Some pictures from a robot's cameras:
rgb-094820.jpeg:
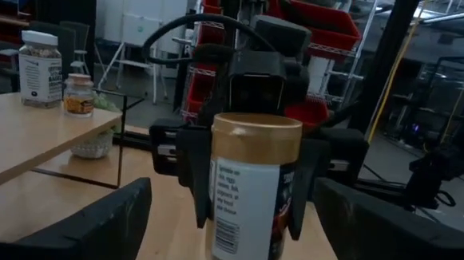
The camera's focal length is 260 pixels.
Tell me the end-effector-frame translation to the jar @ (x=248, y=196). 12 mm to the right, 28 mm down and 43 mm forward in the gripper frame.
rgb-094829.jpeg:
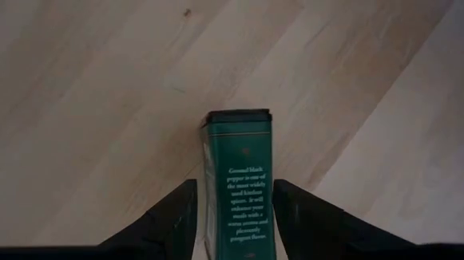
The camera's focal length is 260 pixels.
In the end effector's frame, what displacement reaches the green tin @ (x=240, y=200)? Head 2 mm to the right, 6 mm down and 2 mm forward.
